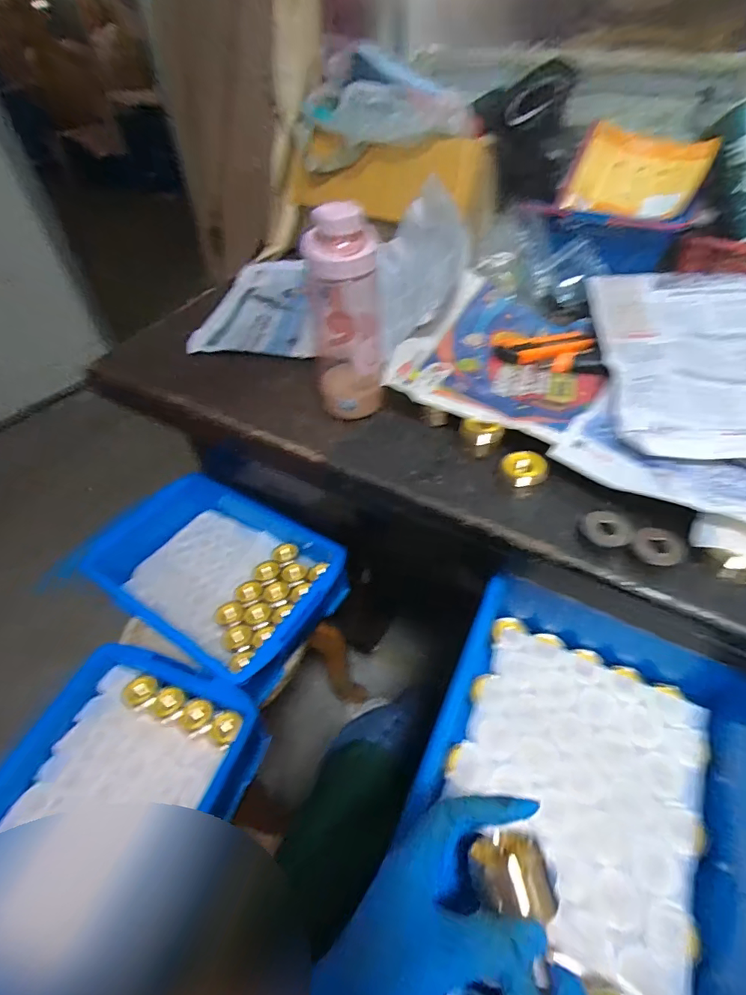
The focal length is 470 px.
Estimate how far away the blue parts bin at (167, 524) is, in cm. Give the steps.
Edge pixels: (135, 506), (308, 635)
True span ≈ 33.9 cm
Span in the image = √((308 - 135)² + (635 - 506)²) = 216 px
Depth = focal length · true span / span in the image = 470 · 33.9 / 216 = 73.8 cm
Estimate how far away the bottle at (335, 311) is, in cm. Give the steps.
Edge pixels: (340, 201), (342, 420)
True span ≈ 22.7 cm
Span in the image = √((342 - 340)² + (420 - 201)²) = 219 px
Depth = focal length · true span / span in the image = 470 · 22.7 / 219 = 48.7 cm
